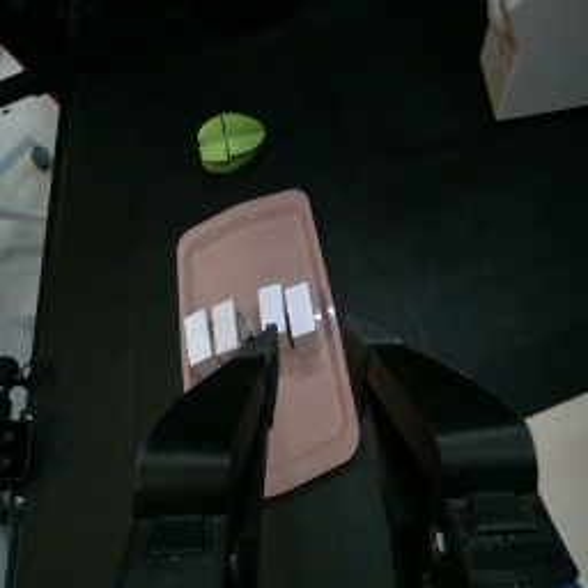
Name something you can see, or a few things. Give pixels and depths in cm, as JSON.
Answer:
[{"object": "pink tray", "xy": [230, 267], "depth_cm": 34.4}]

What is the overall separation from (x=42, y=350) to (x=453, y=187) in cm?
41.2

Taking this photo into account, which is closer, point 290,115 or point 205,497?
point 205,497

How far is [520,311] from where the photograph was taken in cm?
27.5

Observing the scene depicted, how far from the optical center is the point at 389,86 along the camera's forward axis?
0.390m

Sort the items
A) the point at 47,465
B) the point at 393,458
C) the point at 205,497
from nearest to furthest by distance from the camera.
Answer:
the point at 205,497 → the point at 393,458 → the point at 47,465

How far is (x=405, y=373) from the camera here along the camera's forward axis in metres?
0.096

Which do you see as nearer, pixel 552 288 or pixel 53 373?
pixel 552 288

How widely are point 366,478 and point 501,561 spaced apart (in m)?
0.212

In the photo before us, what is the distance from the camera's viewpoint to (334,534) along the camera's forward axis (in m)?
0.253

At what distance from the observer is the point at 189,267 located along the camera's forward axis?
13.83 inches

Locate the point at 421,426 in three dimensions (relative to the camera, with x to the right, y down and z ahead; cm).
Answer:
(2.8, 2.1, 7.9)

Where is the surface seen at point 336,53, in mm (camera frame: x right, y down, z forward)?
(51, -214, 425)

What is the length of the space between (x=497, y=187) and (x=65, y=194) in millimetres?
473

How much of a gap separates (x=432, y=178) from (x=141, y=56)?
1.383 feet

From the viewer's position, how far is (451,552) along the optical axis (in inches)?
2.69

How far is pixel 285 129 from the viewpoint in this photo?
396 millimetres

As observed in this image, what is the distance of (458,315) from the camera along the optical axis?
0.930ft
